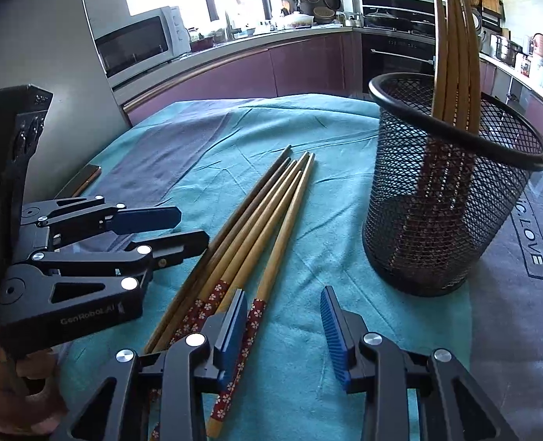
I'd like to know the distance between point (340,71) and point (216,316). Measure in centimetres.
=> roughly 215.3 cm
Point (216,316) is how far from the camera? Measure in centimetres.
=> Around 9.7 cm.
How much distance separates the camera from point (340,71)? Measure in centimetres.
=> Looks like 169.4 cm.
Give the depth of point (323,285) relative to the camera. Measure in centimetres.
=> Close to 12.9 cm.
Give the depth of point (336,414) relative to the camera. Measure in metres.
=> Roughly 0.080 m.
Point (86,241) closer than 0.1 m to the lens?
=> No.
